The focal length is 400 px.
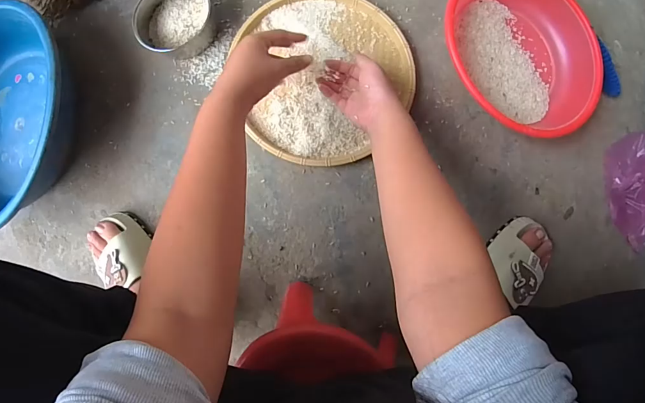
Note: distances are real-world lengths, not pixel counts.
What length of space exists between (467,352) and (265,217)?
405mm

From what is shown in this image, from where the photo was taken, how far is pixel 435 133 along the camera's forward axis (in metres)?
0.567

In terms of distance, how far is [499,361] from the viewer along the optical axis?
206mm

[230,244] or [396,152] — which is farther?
[396,152]

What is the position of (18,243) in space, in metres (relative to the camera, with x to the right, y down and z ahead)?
(-0.566, 0.067, 0.576)

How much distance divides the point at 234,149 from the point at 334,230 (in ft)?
0.842

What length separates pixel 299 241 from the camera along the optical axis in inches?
22.91

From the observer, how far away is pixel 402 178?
35.7 centimetres

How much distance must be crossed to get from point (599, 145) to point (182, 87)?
70.8cm

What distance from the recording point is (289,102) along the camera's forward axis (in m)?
0.561

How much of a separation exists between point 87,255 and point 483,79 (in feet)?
2.283

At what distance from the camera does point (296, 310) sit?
50.9 centimetres

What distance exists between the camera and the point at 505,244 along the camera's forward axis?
52.6 centimetres

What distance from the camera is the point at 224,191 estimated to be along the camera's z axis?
1.093 feet

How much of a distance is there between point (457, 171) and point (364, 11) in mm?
274

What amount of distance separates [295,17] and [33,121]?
0.504 m

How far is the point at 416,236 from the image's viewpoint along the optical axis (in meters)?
0.313

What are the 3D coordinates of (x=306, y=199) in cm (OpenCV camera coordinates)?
(-2.3, -0.2, 57.7)

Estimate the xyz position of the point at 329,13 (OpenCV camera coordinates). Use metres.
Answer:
(0.018, -0.285, 0.551)
